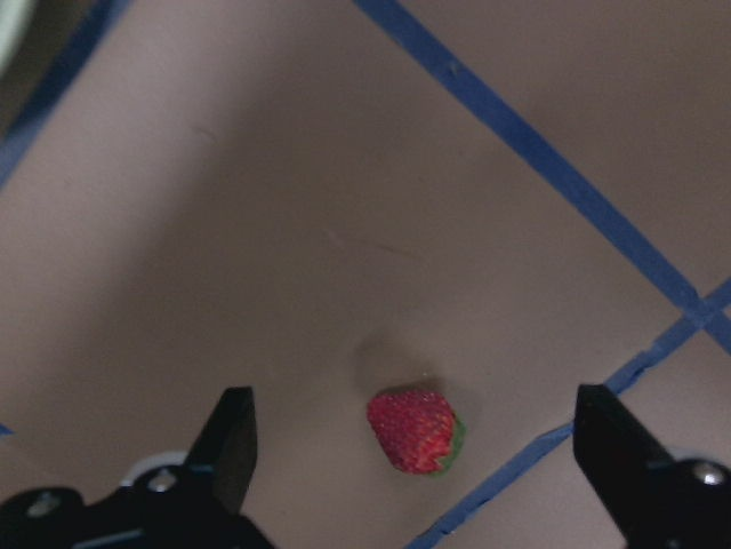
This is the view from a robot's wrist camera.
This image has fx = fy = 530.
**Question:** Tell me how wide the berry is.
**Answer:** 3 centimetres

